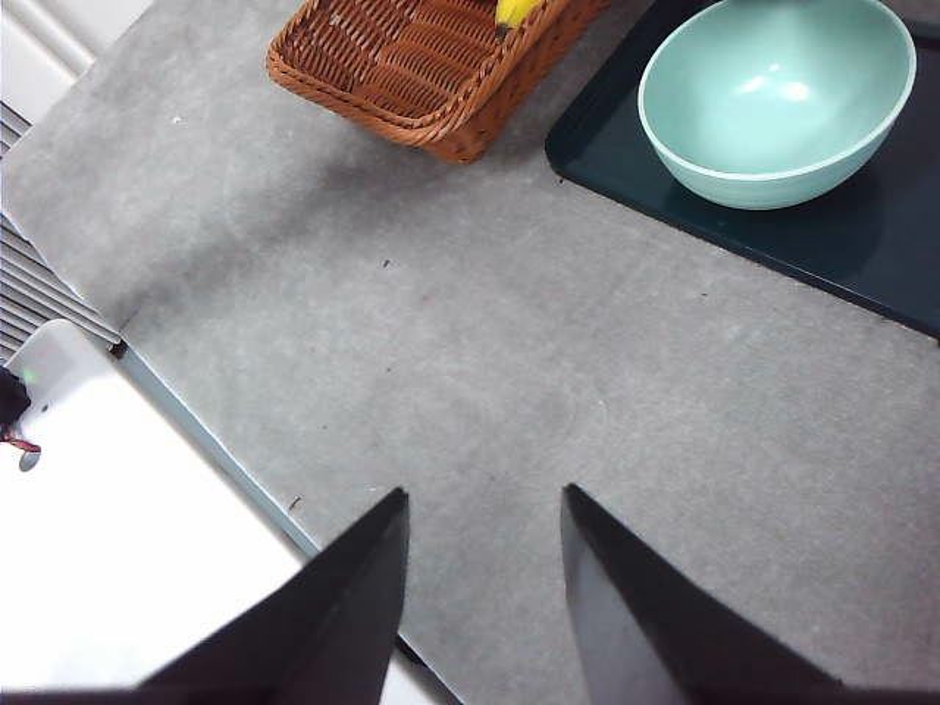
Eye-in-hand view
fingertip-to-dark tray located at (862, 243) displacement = 18.3 cm to the right / 0.4 cm up / 21.3 cm forward
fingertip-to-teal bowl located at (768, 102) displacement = 15.9 cm to the right / 6.7 cm up / 29.0 cm forward
